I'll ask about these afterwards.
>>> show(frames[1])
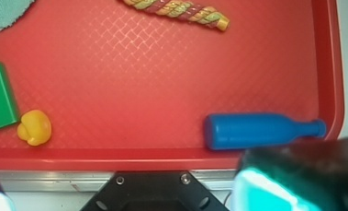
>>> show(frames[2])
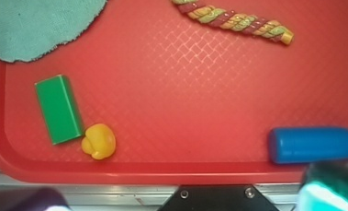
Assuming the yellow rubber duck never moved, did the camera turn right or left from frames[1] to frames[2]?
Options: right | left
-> left
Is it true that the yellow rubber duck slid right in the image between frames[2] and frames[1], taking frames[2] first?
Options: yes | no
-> no
